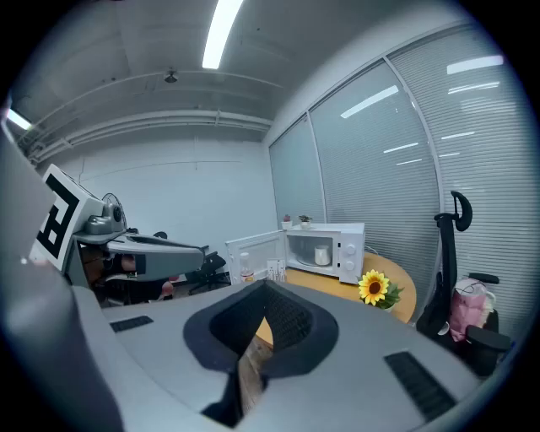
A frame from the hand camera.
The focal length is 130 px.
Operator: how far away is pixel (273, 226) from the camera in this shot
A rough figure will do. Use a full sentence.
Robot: Seen from the camera, pixel (273, 226) lies at a depth of 256cm.
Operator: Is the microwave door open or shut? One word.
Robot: Open
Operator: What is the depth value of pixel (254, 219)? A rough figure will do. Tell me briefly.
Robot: From the lens, pixel (254, 219) is about 239cm away.
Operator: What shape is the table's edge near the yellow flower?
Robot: Rounded
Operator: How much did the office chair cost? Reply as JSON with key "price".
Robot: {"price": "can't tell from the photo"}
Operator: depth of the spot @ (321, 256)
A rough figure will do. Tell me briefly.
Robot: The spot @ (321, 256) sits 64cm from the camera.
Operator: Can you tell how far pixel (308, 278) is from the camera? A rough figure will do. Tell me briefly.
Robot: Pixel (308, 278) appears at a camera distance of 64cm.
